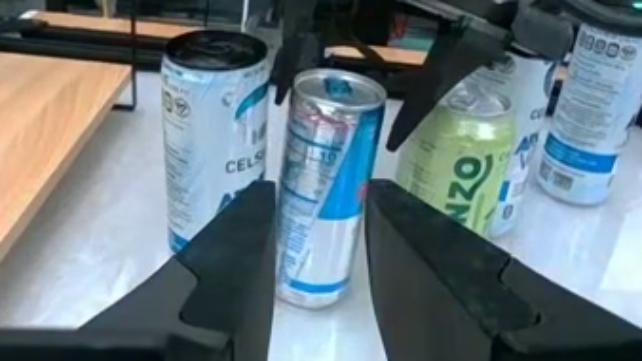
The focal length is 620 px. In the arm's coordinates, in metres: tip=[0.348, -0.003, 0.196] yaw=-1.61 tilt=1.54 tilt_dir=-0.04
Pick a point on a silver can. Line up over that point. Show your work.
Silver can: pixel (213, 63)
Where the gripper would land: below the image
Gap right in the image ~ -0.030 m
Gap up in the image ~ 0.194 m
Image right, in the arm's axes = (cos(yaw), sin(yaw)) = (cos(-1.61), sin(-1.61)) = (-0.039, -0.999)
Image up, in the arm's axes = (-sin(yaw), cos(yaw)) = (0.999, -0.039)
Move = gap right * image right + gap up * image up = -0.030 * (-0.039, -0.999) + 0.194 * (0.999, -0.039) = (0.195, 0.022) m
Target = tip + move = (0.348, -0.003) + (0.195, 0.022) = (0.543, 0.019) m
Length of the move = sqrt(0.195**2 + 0.022**2) = 0.196 m
Lined up already (within 0.02 m)? 0.196 >= 0.02, so no
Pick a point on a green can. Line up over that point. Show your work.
Green can: pixel (454, 156)
Where the gripper would land: below the image
Gap right in the image ~ 0.112 m
Gap up in the image ~ 0.226 m
Image right, in the arm's axes = (cos(yaw), sin(yaw)) = (cos(-1.61), sin(-1.61)) = (-0.039, -0.999)
Image up, in the arm's axes = (-sin(yaw), cos(yaw)) = (0.999, -0.039)
Move = gap right * image right + gap up * image up = 0.112 * (-0.039, -0.999) + 0.226 * (0.999, -0.039) = (0.221, -0.121) m
Target = tip + move = (0.348, -0.003) + (0.221, -0.121) = (0.569, -0.124) m
Length of the move = sqrt(0.221**2 + (-0.121)**2) = 0.252 m
Lined up already (within 0.02 m)? 0.252 >= 0.02, so no
